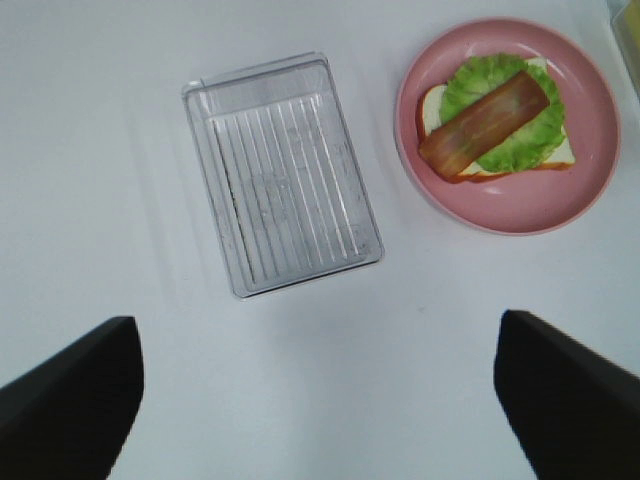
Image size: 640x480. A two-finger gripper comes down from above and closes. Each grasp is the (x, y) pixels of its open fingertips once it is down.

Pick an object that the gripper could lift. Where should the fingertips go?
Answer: [[255, 57], [259, 118]]

